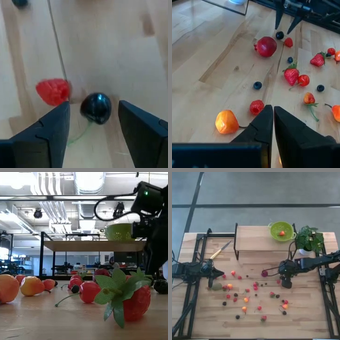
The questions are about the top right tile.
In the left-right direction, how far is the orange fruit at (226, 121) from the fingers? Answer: left by 5.6 centimeters
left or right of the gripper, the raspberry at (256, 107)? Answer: left
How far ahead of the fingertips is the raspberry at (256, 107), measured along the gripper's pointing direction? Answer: 12.7 centimeters
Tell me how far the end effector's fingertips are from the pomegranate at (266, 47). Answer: 27.4 centimeters
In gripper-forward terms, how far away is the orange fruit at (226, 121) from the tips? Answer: 7.9 centimeters
